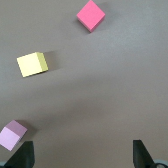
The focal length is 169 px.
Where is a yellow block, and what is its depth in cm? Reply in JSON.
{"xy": [33, 64], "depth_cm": 50.0}
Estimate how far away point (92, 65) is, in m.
0.56
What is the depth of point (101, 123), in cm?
58.4
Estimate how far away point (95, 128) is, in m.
0.59
